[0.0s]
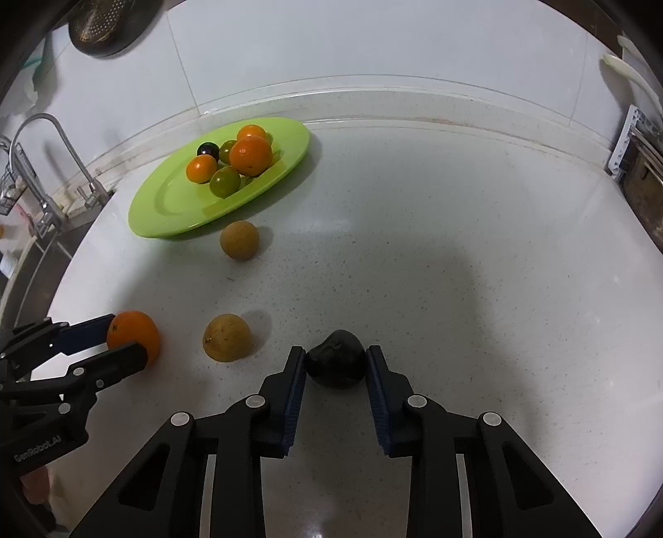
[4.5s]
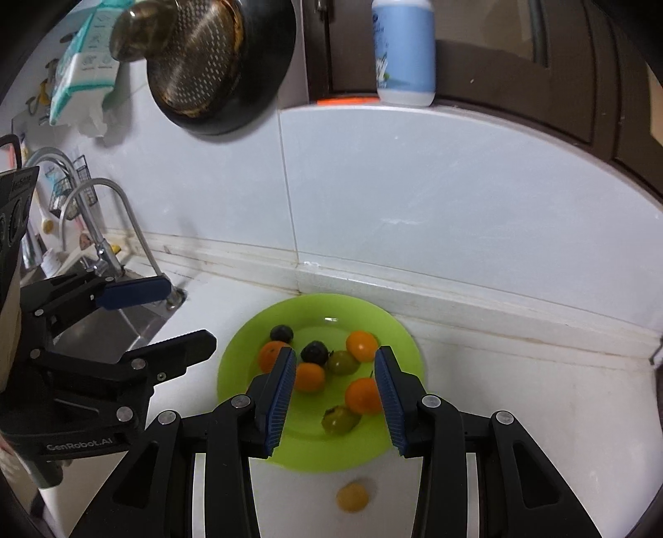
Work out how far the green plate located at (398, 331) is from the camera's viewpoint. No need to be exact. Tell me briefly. That's 11 in.
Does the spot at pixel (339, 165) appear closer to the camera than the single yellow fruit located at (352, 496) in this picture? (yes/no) No
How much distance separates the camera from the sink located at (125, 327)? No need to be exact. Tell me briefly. 13 in.
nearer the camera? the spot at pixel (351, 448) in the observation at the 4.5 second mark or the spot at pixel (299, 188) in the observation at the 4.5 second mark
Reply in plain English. Going with the spot at pixel (351, 448) in the observation at the 4.5 second mark.
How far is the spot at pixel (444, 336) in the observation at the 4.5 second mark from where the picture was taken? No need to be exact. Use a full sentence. The spot at pixel (444, 336) in the observation at the 4.5 second mark sits about 12 in away.
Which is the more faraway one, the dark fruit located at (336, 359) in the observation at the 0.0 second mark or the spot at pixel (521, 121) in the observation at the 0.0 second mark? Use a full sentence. It's the spot at pixel (521, 121) in the observation at the 0.0 second mark.
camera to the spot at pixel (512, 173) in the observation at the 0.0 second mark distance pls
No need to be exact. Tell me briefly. Looks like 8 in.
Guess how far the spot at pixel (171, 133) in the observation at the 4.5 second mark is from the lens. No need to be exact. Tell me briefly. About 10 in.
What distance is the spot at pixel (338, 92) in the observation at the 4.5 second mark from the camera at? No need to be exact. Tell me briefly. 9 in.
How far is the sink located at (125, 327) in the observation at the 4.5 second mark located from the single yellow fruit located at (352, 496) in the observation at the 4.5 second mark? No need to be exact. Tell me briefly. My estimate is 18 in.
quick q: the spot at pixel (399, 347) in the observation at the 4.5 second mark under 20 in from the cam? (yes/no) Yes
